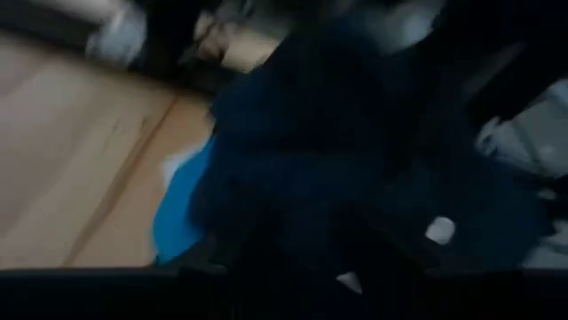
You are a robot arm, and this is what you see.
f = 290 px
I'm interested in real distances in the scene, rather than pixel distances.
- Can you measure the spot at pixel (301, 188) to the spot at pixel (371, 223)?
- 32mm.
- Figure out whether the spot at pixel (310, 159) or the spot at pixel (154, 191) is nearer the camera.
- The spot at pixel (310, 159).
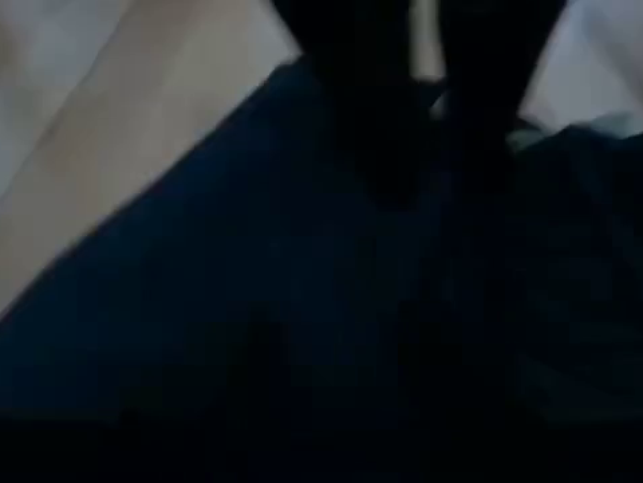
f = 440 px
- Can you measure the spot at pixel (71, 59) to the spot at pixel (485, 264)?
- 239mm.
